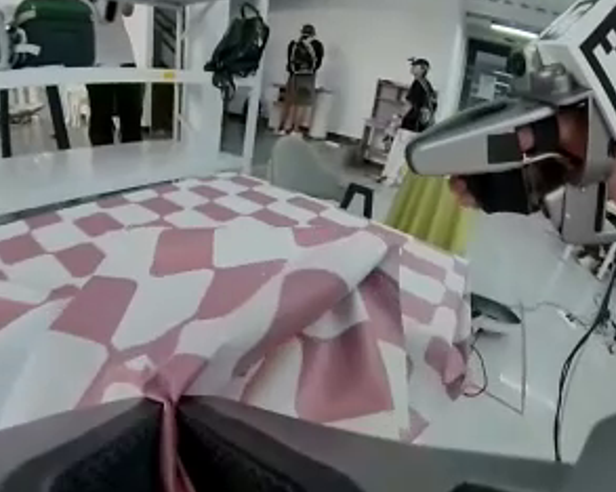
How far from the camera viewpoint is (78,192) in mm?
861

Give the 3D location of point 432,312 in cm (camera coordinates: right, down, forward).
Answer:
(16.8, 8.6, 45.0)

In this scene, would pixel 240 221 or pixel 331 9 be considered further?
pixel 331 9

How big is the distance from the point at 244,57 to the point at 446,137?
134.8cm

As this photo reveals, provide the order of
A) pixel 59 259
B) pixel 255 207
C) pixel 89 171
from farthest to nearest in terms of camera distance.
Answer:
1. pixel 89 171
2. pixel 255 207
3. pixel 59 259

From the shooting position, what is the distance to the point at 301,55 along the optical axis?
159.85 inches

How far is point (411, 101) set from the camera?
4.357 m

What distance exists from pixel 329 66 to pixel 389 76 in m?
0.876

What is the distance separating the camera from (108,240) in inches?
15.75

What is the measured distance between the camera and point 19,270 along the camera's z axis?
28.1 cm

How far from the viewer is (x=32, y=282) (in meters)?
0.274

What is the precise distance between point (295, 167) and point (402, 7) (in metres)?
4.039

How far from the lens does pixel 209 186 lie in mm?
697

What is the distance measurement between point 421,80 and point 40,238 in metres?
4.822

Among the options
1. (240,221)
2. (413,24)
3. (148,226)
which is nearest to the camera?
(148,226)

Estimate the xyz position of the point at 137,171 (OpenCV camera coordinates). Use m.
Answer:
(-0.654, -0.309, 1.113)

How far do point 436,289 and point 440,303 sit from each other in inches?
1.64

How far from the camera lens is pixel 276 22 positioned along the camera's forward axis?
439.3 centimetres

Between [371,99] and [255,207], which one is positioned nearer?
[255,207]

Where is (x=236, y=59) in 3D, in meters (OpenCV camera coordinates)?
(-0.257, -0.824, 1.274)

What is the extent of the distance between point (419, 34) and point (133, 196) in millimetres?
4762

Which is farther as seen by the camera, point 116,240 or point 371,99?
point 371,99

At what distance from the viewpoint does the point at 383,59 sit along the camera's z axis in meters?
4.292
